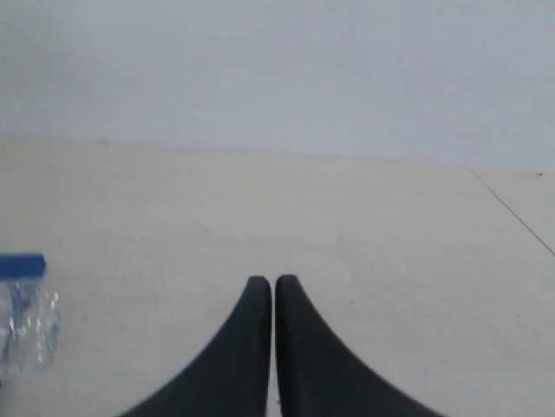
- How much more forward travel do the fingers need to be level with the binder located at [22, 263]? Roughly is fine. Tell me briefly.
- Around 0.26 m forward.
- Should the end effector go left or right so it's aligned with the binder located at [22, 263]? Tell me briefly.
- Going by the photo, left.
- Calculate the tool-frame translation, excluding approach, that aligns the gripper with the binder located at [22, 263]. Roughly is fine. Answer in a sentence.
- Move 0.24 m left and 0.14 m down.
